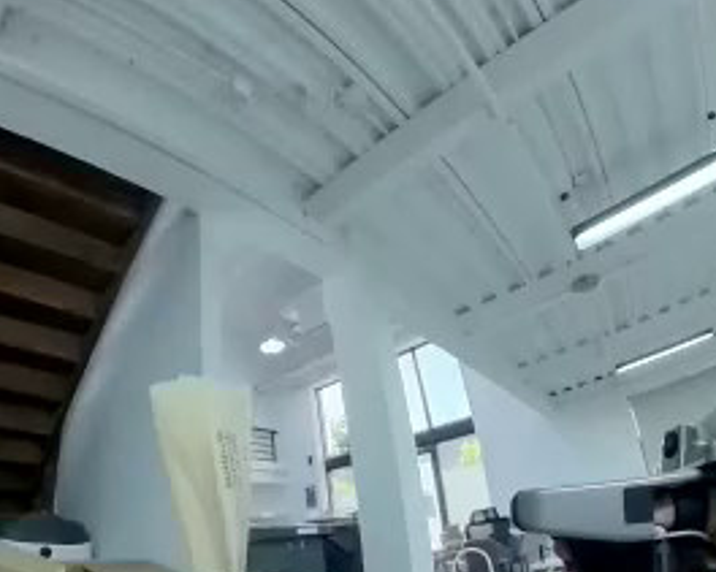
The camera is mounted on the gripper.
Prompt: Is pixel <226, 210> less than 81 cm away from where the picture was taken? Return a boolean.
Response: False

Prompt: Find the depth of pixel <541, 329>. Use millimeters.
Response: 4107

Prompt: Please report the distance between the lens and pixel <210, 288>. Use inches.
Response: 61.3

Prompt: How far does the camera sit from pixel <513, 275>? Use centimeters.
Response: 320.2

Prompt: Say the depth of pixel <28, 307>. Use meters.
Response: 1.505

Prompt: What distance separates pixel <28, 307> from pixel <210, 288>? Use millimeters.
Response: 933

